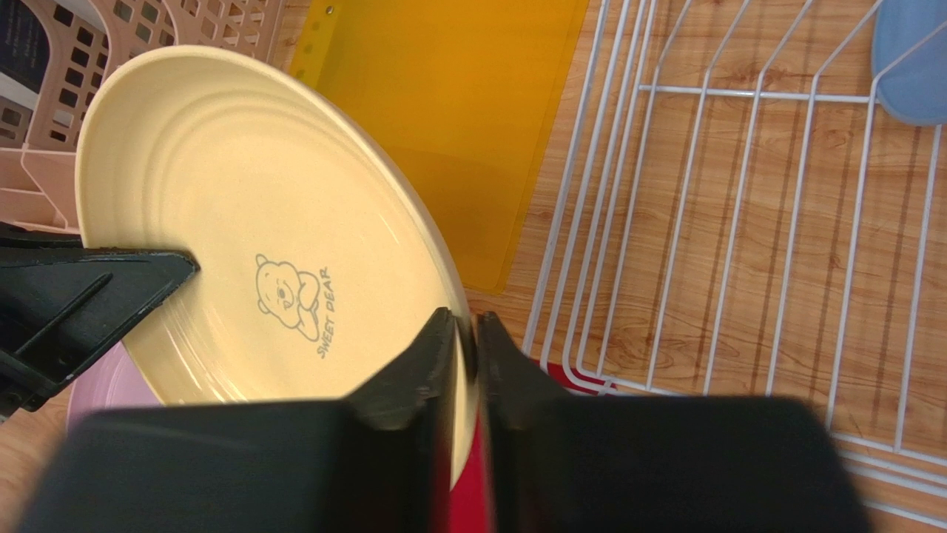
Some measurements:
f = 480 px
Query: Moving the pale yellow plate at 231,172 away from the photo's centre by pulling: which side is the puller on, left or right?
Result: left
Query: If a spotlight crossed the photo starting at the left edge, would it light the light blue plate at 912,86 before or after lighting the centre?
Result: after
